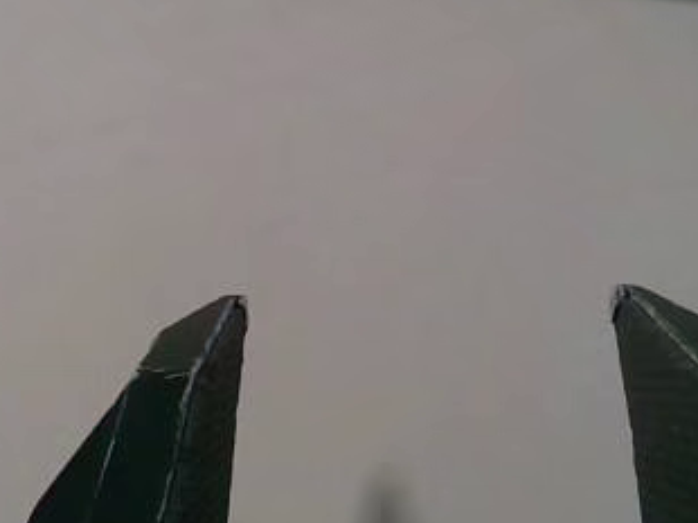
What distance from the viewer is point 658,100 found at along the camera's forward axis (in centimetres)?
20.3

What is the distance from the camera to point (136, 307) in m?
0.197

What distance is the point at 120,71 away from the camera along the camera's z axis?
22.1cm

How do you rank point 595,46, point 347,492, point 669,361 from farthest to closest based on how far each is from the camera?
point 595,46
point 347,492
point 669,361

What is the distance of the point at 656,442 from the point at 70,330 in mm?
135

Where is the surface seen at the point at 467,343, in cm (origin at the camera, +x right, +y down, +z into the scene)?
(2.4, 1.6, 18.6)

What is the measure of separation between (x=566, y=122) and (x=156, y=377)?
14.1 cm

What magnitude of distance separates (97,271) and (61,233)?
0.014 metres

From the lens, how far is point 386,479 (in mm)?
176

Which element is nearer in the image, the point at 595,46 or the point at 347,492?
the point at 347,492

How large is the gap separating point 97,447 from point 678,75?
6.60 inches

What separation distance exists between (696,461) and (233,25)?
0.551 ft

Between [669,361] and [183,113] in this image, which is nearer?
[669,361]

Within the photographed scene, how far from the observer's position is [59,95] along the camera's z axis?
0.721 ft

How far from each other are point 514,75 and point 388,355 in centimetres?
7.3

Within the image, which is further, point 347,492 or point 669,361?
point 347,492

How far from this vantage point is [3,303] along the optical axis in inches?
7.88

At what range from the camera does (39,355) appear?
0.195 m

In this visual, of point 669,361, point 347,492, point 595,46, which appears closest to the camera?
point 669,361

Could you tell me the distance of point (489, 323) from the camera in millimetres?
187

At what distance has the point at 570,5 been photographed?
215 millimetres

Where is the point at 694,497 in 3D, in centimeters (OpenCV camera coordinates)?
(3.2, 2.2, 8.7)

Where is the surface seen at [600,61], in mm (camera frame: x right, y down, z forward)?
(57, -46, 209)
